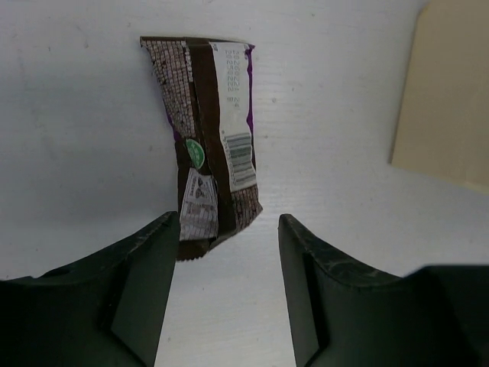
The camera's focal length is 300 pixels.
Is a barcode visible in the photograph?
Yes, a barcode is visible on the packet.
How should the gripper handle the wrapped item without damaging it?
It should close gently across the narrow width of the wrapper, so that the contents are not crushed.
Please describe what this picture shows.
A dark brown wrapper with serrated ends and a barcode lies on a pale surface in front of two black gripper fingers, with part of a plain beige object at the right edge.
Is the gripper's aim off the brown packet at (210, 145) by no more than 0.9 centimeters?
no
